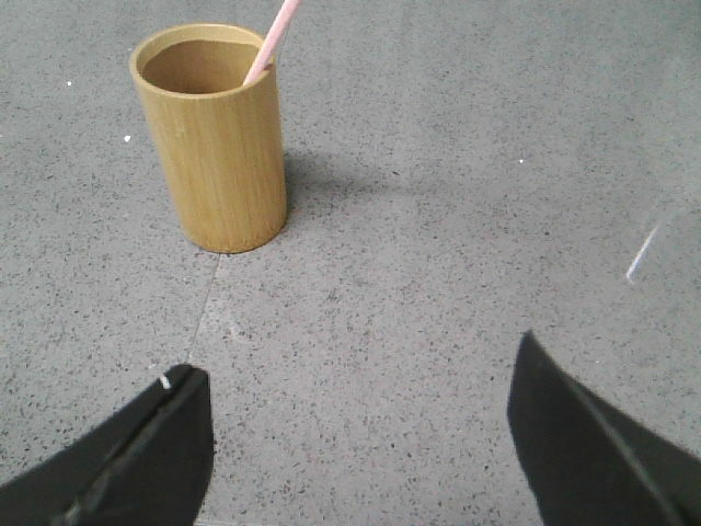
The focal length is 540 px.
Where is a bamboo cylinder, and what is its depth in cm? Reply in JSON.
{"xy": [215, 128], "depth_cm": 30.5}
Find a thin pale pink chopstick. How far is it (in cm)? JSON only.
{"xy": [266, 49], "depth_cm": 29.7}
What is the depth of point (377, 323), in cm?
35.2
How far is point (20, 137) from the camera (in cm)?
46.9
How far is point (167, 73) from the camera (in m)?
0.341
